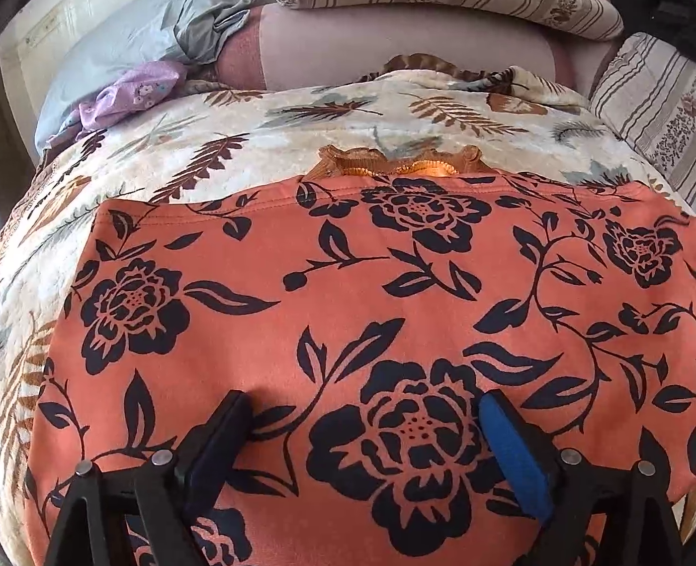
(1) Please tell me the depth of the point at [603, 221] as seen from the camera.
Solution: 6.5 in
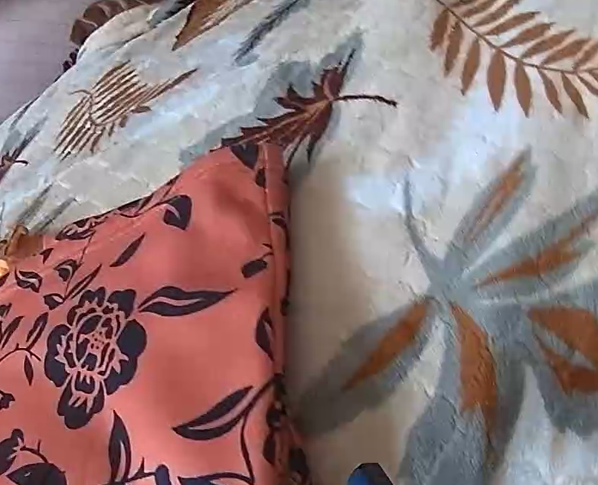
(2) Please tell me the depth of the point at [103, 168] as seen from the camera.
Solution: 14.3 in
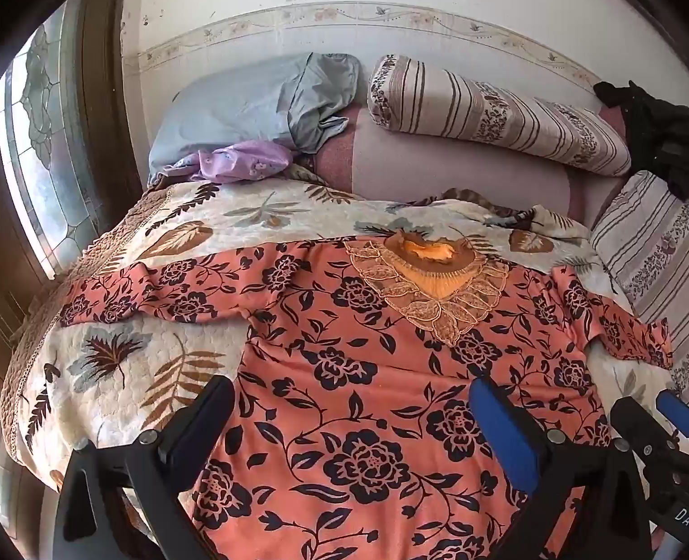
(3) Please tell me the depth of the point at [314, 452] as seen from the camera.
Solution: 8.4 in
